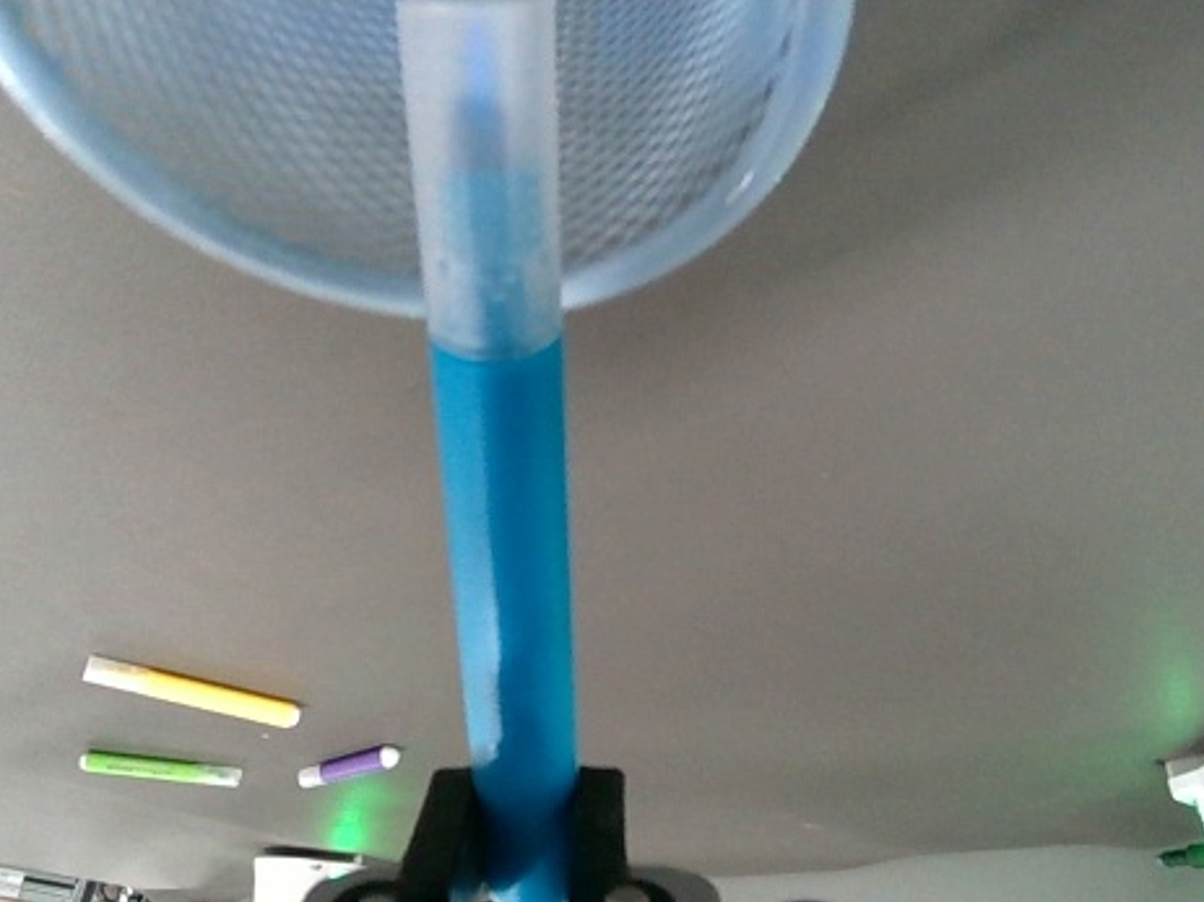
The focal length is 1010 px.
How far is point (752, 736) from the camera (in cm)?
62.7
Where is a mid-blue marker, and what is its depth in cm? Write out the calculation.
Location: (503, 614)
Edges: (441, 462), (566, 458)
Span in pixels = sqrt((566 - 441)^2 + (462 - 458)^2) = 125 px
Real span ≈ 1.6 cm
Depth = focal length * real span / span in pixels = 1010 * 1.6 / 125 = 12.9 cm
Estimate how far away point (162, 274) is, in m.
0.290
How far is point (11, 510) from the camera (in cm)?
43.5
